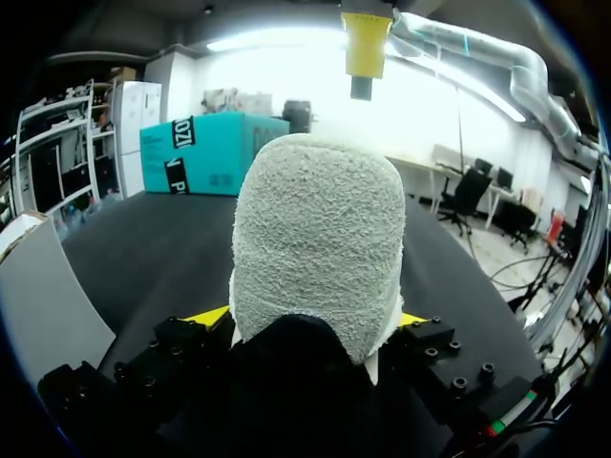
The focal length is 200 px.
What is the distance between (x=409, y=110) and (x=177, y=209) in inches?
133.99

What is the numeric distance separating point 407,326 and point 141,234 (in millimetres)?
310

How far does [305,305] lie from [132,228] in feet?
1.029

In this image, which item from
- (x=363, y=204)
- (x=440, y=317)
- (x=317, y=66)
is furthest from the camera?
(x=317, y=66)

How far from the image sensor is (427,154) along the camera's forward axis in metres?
2.693

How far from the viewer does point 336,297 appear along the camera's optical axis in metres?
0.063

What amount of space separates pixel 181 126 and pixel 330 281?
40.3 centimetres

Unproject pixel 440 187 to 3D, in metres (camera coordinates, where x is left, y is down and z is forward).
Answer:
(-2.148, -0.745, 2.635)

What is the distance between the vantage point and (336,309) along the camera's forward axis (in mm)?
63

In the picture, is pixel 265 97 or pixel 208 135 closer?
pixel 208 135

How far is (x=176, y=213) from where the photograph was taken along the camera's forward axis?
0.280 meters

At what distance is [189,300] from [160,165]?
356 millimetres

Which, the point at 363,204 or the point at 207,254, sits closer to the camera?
the point at 363,204

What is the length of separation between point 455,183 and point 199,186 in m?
3.582

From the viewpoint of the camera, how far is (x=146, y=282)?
0.143 meters

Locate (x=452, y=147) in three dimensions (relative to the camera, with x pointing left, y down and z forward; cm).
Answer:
(-254.8, -150.3, 256.3)

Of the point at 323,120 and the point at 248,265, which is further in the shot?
the point at 323,120

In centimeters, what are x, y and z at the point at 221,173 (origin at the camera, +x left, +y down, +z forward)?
(15.4, -11.2, 33.6)

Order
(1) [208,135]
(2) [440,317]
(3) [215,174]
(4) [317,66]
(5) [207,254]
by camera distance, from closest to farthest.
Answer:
(2) [440,317]
(5) [207,254]
(1) [208,135]
(3) [215,174]
(4) [317,66]

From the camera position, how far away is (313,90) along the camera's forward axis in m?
2.471

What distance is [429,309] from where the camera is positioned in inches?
5.79

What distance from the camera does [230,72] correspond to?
2404 millimetres

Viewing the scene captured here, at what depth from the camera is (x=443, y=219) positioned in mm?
2352
